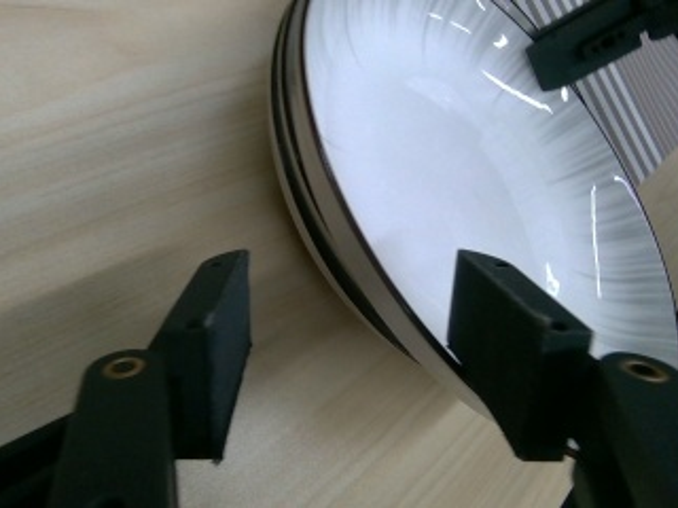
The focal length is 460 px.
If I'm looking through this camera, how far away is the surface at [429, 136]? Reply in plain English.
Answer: That's 0.206 m.
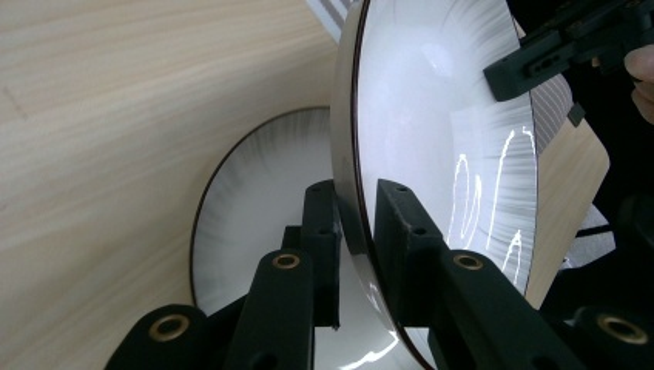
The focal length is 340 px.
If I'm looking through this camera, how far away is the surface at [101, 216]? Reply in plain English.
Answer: That's 0.170 m.
